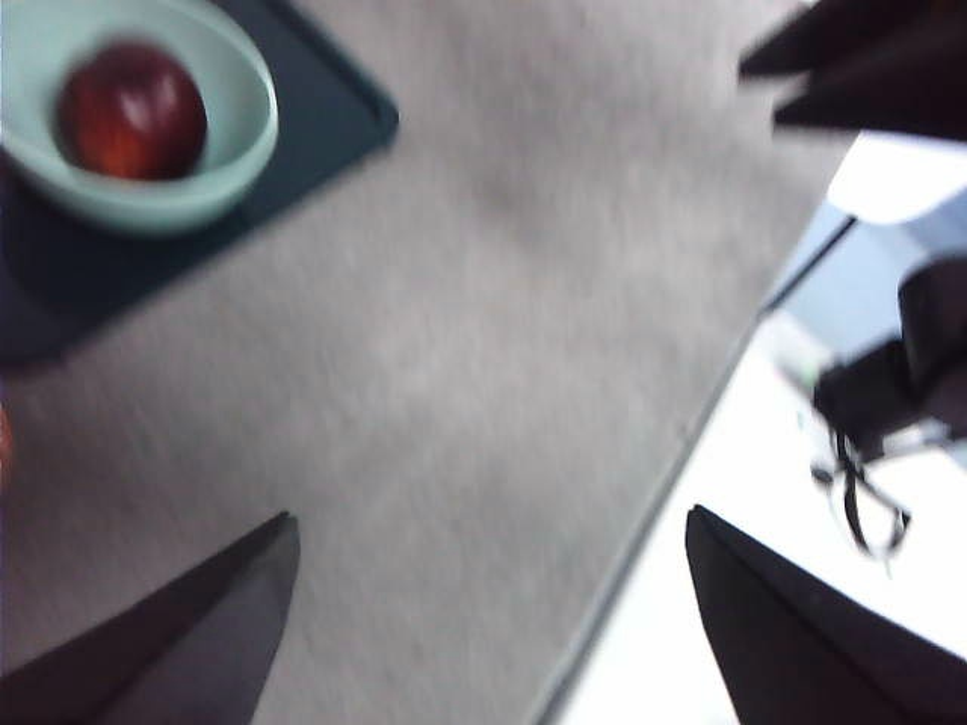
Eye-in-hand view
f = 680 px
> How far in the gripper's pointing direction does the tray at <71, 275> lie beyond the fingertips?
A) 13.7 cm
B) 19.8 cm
B)
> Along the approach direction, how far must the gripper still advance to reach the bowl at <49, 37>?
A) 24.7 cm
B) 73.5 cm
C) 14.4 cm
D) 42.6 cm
A)
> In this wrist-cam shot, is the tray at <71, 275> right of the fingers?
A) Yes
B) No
B)
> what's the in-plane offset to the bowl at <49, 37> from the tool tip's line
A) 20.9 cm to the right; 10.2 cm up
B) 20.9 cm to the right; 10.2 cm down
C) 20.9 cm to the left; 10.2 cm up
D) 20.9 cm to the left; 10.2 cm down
C)
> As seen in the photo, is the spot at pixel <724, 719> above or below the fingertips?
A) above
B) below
B)
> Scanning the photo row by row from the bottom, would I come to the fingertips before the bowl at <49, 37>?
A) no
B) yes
B)
